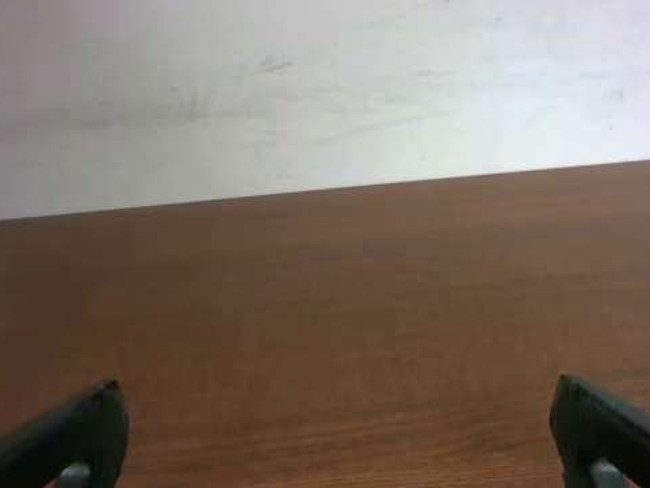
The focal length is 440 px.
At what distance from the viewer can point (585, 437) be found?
0.080 m

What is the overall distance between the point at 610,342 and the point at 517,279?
95 mm

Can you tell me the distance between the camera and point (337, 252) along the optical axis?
1.554 ft

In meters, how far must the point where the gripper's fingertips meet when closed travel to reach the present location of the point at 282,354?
0.262

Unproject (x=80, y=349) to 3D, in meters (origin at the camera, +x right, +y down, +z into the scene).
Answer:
(-0.207, 0.089, 0.378)

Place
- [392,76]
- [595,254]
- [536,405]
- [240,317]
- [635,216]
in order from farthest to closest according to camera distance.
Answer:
[392,76]
[635,216]
[595,254]
[240,317]
[536,405]

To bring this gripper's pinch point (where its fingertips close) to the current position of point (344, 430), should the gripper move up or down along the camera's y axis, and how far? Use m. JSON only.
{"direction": "down", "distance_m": 0.087}

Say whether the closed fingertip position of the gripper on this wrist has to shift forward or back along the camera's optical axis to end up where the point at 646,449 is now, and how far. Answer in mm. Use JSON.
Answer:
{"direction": "back", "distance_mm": 31}

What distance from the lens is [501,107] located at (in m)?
0.578

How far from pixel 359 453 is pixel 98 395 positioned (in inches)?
8.54

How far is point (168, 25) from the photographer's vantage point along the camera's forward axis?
0.525 meters

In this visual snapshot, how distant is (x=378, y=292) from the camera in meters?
0.407

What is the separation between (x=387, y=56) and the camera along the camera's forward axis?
54.5 centimetres

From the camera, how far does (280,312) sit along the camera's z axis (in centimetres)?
39.5

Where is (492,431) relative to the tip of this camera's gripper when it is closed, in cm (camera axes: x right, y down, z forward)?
(10.2, 8.4, 17.6)

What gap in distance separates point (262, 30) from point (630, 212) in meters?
0.483

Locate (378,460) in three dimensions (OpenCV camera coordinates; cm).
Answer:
(3.2, 13.1, 26.3)

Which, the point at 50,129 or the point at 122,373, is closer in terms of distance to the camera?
the point at 122,373

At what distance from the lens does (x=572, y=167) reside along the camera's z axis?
0.613 m

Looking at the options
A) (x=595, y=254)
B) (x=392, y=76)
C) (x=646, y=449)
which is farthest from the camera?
(x=392, y=76)

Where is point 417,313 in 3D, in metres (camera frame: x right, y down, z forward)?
(0.080, 0.060, 0.375)

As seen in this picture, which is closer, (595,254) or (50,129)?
(595,254)

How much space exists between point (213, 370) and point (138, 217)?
1.086 feet

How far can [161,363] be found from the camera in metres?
0.354

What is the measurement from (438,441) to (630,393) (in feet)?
0.450

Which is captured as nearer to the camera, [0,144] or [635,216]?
[635,216]

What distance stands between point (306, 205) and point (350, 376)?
303mm
